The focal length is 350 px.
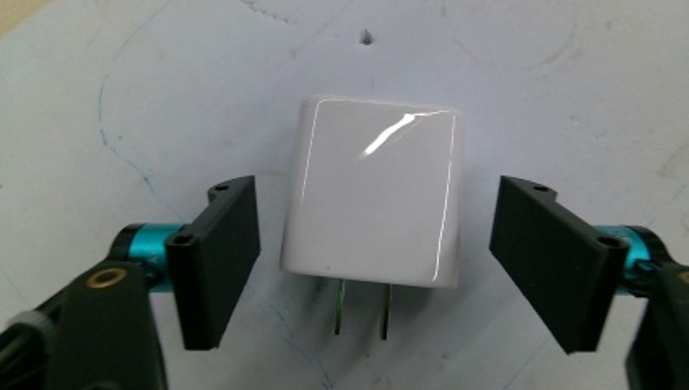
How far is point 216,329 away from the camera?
7.2 cm

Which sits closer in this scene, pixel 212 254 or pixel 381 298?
pixel 212 254

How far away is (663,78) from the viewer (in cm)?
12.5

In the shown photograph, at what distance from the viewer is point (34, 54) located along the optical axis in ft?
0.423

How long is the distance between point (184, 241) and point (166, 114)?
7.4 cm

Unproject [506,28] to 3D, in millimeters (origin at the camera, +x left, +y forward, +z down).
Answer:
(-61, 130, -62)

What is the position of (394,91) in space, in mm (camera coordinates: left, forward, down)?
(-18, 125, -36)

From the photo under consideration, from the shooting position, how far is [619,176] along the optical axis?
0.118 m

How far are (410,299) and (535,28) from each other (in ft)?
0.357

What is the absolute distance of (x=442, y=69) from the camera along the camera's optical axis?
0.127 m

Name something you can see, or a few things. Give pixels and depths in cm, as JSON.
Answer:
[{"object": "glossy white charger", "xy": [374, 195], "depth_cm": 9.4}, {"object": "white mat", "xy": [520, 73], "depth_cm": 12.6}]

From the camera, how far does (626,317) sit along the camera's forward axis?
4.10 inches

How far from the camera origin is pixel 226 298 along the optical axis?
0.253 ft

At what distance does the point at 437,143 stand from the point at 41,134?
5.28 inches

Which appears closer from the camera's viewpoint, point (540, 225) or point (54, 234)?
point (540, 225)

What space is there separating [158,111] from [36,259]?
62 millimetres

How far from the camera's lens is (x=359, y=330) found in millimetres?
109
